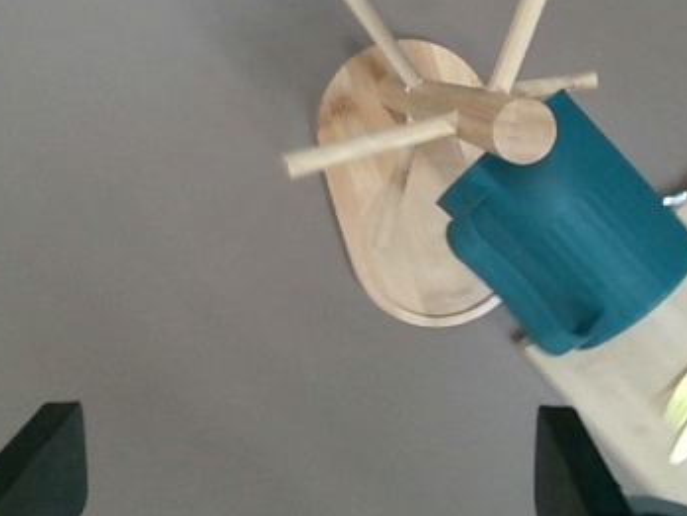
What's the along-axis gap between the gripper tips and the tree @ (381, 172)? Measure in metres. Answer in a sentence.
To be level with the tree @ (381, 172), the gripper must still advance 0.398 m.
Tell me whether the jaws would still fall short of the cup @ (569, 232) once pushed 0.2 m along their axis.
No.
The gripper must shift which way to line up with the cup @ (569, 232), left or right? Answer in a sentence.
To bring the tool in line with the cup @ (569, 232), nudge it right.
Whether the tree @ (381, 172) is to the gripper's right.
Yes.
